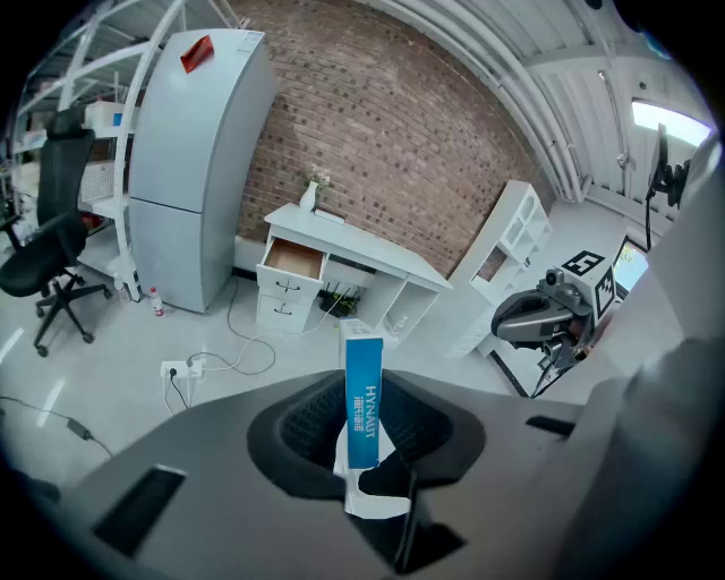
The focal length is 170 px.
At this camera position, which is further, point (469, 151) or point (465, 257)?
point (465, 257)

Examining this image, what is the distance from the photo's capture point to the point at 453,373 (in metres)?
1.690

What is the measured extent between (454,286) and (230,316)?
2.346 m

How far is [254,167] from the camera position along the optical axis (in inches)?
42.41

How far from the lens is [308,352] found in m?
1.209

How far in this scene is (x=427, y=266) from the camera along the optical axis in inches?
59.27

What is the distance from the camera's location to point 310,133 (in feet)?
3.411

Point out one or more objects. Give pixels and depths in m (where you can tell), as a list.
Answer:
- brick wall [385,136]: 1.167 m
- small white vase [309,196]: 1.217 m
- black office chair [51,249]
- slim blue-and-white carton [364,391]
- tall grey refrigerator [198,170]

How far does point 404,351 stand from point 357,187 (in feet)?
5.306

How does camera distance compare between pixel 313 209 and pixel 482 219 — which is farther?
pixel 482 219

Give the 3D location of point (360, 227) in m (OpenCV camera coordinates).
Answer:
(-0.017, -0.585, 1.558)

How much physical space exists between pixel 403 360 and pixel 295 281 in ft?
4.112

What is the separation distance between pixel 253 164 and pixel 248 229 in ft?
1.812

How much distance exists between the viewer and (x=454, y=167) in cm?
142.6

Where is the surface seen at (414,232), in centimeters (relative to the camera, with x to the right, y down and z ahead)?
(54.2, -60.0, 173.0)

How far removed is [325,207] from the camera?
1.392m

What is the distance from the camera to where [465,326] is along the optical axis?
1717mm

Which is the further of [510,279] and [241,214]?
[510,279]
